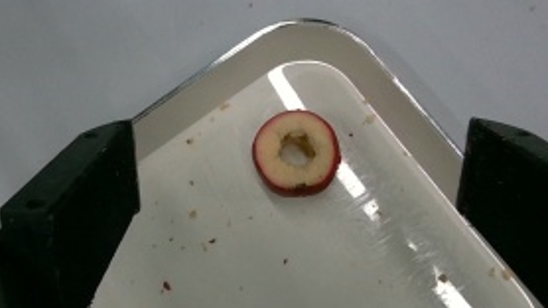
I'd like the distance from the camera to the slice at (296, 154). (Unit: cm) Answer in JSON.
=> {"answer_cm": 14.8}
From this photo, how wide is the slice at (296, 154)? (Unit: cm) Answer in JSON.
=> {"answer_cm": 2.8}
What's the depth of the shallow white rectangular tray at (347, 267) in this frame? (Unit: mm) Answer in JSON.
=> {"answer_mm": 145}
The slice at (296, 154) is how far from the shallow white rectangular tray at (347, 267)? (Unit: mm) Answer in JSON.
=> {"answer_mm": 42}
